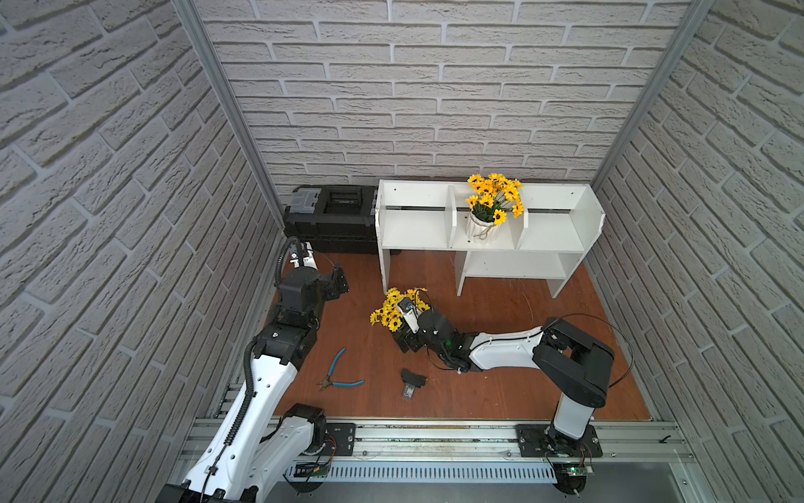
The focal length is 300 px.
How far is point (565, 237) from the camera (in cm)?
86.3
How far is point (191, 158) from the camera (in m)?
0.744
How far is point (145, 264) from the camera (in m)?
0.618
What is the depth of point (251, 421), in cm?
42.9
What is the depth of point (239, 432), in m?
0.418
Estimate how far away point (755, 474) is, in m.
0.604
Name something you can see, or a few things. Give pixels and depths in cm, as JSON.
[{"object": "small black gadget", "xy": [411, 382], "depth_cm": 83.5}, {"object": "aluminium base rail", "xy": [410, 441], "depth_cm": 77.1}, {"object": "blue handled pliers", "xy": [328, 382], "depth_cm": 84.0}, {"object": "white wooden shelf unit", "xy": [557, 223], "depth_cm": 90.2}, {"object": "white ventilation grille", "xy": [451, 472], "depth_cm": 72.0}, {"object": "black plastic toolbox", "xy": [325, 219], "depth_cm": 101.6}]
